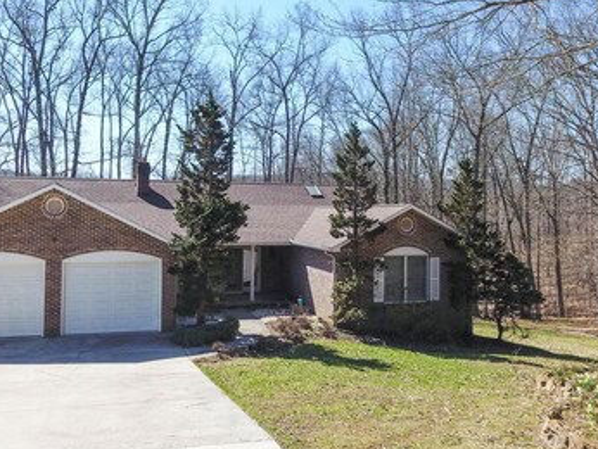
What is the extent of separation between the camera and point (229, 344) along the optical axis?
13234 mm

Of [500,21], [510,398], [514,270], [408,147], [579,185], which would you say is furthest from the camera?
[408,147]

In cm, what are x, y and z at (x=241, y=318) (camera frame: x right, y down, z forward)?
(-166, 272, 1698)

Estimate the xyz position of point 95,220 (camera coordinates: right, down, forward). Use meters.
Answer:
(-5.04, -0.12, 14.56)

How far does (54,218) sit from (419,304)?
10219 mm

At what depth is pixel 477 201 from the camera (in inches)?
642

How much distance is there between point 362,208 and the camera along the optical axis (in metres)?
16.0

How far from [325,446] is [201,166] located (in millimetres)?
9261

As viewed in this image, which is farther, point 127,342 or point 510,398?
point 127,342

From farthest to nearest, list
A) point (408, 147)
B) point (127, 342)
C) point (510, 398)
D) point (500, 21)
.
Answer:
point (408, 147), point (127, 342), point (510, 398), point (500, 21)

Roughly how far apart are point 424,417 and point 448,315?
29.5 feet

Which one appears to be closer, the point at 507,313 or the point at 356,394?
the point at 356,394

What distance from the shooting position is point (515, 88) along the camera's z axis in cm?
750

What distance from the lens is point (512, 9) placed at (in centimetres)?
640

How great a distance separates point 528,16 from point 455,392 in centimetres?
583

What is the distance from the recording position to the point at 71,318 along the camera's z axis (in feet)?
47.7

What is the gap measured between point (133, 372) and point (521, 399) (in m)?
6.75

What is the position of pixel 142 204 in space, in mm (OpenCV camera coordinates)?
(-5214, -679, 19514)

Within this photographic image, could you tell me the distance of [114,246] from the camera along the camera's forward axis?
48.2 feet

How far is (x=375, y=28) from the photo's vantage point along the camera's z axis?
598cm

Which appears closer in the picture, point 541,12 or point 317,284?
point 541,12

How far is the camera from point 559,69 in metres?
7.20

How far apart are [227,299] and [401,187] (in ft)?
58.2
